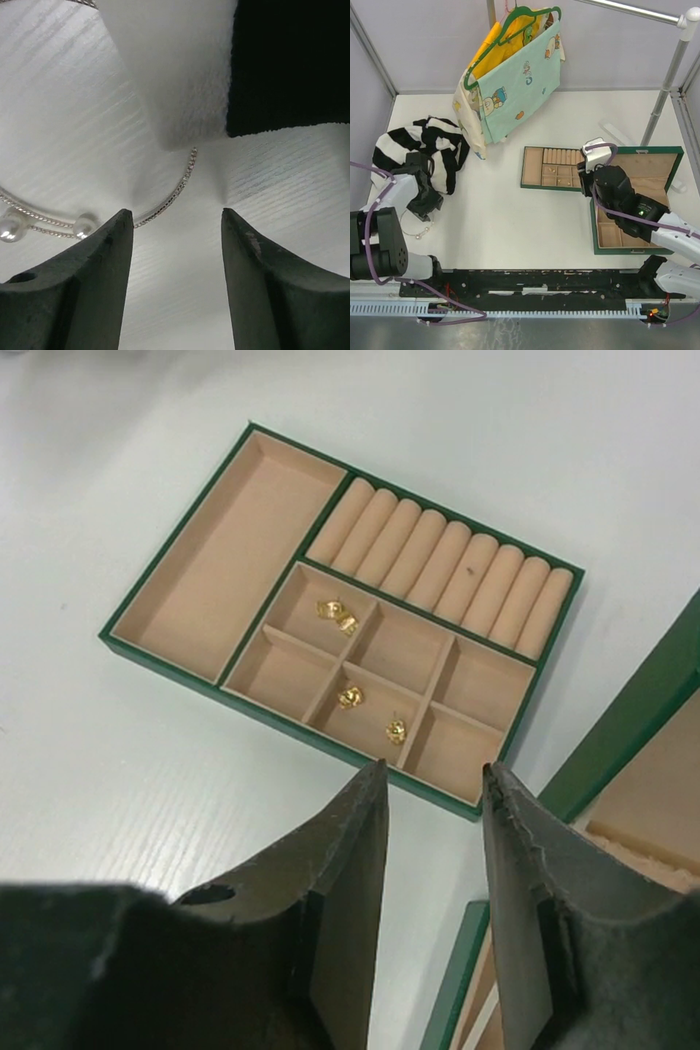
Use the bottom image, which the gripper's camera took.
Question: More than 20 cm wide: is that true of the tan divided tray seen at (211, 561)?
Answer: no

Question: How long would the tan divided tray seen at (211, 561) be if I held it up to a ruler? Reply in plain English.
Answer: 21.6 cm, roughly.

